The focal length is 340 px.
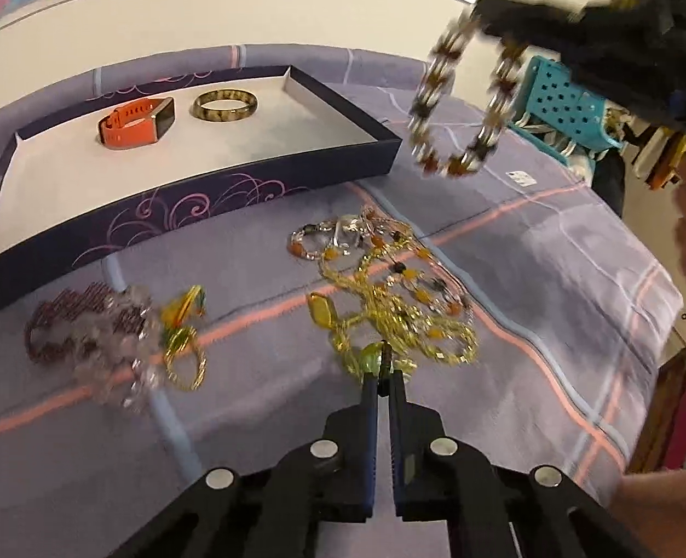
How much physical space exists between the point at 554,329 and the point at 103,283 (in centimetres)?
25.7

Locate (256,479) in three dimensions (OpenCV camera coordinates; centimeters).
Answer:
(-2.3, 5.0, 7.2)

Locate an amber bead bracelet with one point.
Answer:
(454,108)

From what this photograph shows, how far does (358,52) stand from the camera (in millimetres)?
412

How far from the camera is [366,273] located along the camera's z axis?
178 mm

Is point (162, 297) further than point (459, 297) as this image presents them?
No

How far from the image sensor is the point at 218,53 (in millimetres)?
306

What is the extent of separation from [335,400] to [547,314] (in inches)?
5.86

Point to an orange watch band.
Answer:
(136,121)

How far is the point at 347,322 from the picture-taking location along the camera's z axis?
155 millimetres

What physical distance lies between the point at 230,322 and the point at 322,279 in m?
0.051

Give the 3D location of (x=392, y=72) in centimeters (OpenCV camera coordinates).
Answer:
(7.0, -33.0, 46.1)

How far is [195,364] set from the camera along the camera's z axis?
0.126 m

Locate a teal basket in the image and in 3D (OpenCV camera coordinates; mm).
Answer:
(563, 102), at (538, -459, 631)

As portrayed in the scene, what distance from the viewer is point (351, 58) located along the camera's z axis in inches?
16.02

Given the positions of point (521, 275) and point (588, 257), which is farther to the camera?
point (588, 257)

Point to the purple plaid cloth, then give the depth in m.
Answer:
(541,272), 0.215 m

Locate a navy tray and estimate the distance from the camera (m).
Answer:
(185,201), 0.162 m

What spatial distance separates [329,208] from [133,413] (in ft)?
0.521

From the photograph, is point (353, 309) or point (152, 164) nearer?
point (353, 309)

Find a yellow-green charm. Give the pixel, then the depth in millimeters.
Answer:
(185,343), 129 millimeters

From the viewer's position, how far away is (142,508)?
0.082 meters

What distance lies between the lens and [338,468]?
7.2 centimetres
